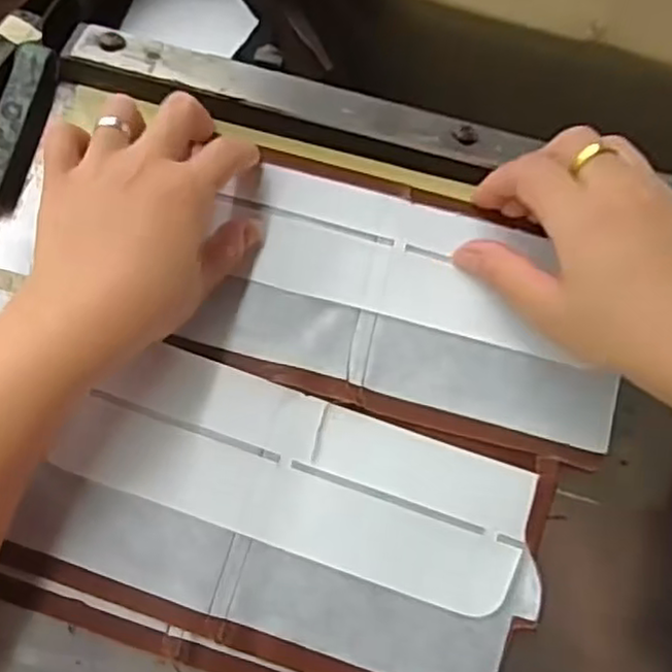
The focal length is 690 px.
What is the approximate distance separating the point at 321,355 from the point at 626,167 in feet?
0.47

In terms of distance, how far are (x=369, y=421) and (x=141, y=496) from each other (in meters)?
0.11

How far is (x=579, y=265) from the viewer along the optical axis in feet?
1.03

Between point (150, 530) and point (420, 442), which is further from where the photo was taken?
point (420, 442)

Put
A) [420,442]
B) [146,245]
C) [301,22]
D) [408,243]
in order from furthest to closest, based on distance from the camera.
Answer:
1. [301,22]
2. [408,243]
3. [420,442]
4. [146,245]

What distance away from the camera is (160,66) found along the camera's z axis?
34.4 cm

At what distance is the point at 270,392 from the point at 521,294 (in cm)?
11.4

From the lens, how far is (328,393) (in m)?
0.32

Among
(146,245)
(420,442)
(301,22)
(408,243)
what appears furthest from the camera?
(301,22)

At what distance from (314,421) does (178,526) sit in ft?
0.26

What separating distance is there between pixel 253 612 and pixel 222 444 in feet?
0.24

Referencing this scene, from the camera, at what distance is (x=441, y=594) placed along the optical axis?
1.013ft

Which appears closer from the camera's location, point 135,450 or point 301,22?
point 135,450

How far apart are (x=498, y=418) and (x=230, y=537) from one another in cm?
13.5

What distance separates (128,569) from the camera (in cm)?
27.7

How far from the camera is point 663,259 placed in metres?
0.30

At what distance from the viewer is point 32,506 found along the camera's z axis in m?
0.27

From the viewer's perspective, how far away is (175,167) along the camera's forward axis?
0.29 meters

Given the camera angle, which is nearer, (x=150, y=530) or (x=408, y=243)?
(x=150, y=530)

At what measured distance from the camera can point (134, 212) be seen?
26.9 centimetres

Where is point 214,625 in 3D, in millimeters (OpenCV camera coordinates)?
(-51, 124, 280)

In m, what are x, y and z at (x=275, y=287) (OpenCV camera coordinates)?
(-0.032, -0.022, 0.340)

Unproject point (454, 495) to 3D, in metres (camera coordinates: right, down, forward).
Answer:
(0.049, 0.073, 0.325)
